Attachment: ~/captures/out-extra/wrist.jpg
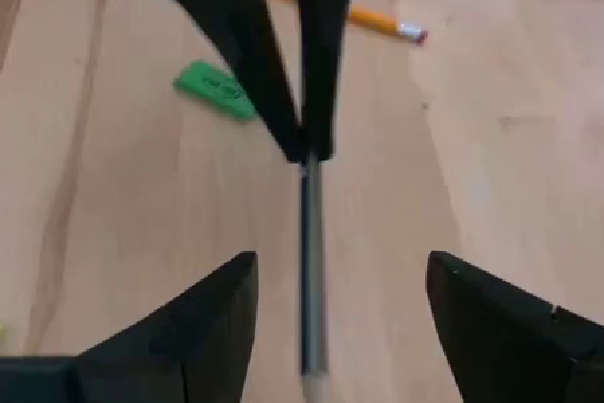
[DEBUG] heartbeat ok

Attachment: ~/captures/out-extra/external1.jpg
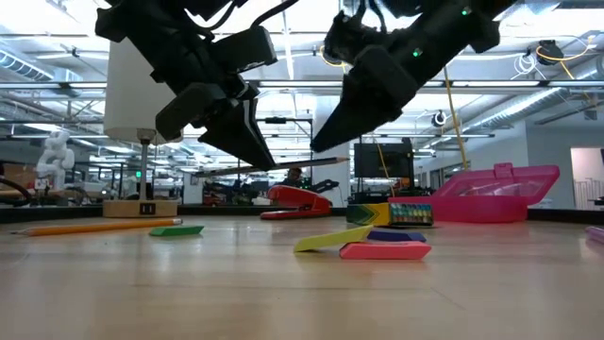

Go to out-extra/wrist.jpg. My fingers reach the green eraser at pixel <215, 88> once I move 59 mm left, 25 mm up and 151 mm forward.
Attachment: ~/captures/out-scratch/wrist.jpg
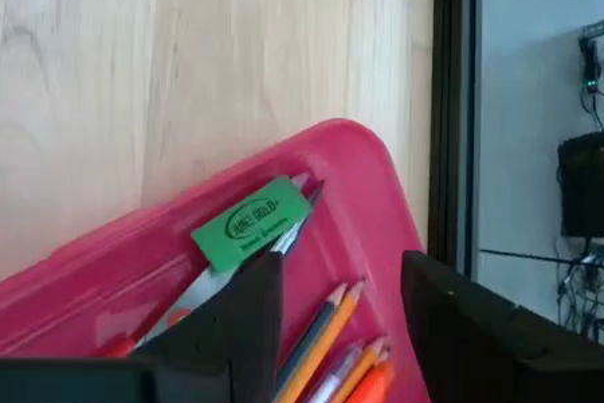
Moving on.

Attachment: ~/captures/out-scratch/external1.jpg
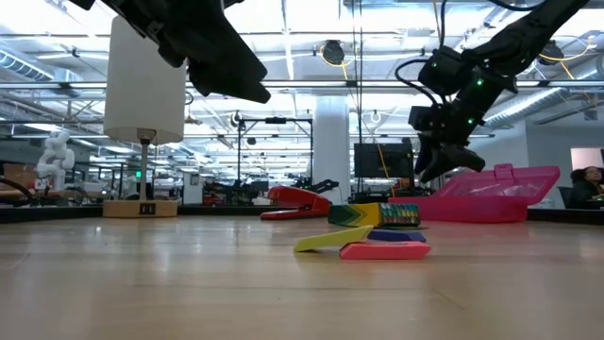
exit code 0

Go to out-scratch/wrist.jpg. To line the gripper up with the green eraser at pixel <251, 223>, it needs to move 29 mm left.
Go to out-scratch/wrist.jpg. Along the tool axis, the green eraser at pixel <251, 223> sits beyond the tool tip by 53 mm.
